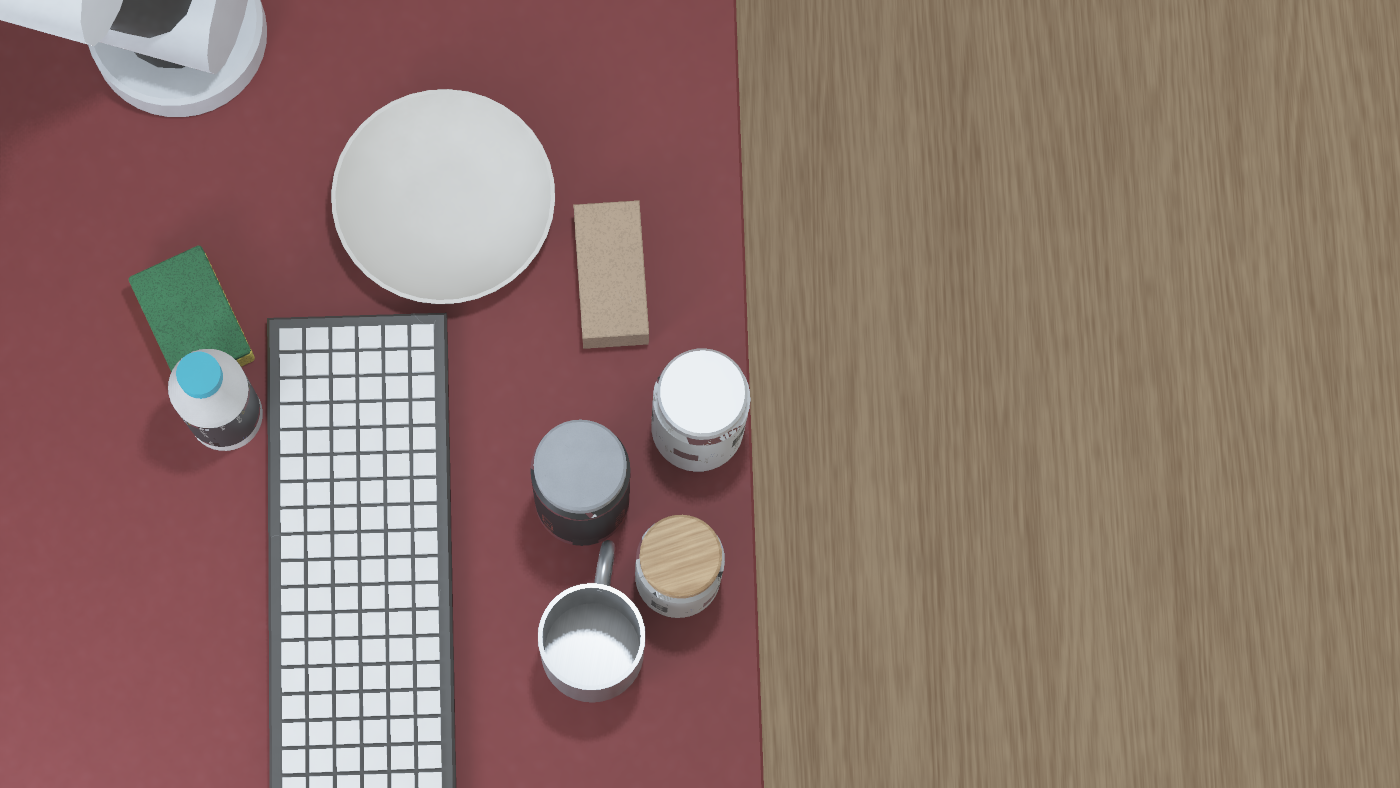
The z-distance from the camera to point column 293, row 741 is 1.97 metres.
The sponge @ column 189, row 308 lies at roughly 2.02 metres from the camera.
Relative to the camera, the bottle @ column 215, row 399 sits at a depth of 1.92 metres.
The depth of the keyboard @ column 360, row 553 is 2.00 metres.
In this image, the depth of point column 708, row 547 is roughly 1.92 metres.
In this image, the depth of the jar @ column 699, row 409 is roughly 1.92 metres.
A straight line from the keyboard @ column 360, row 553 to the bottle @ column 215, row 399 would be 0.16 metres long.
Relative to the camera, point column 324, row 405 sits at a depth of 2.02 metres.
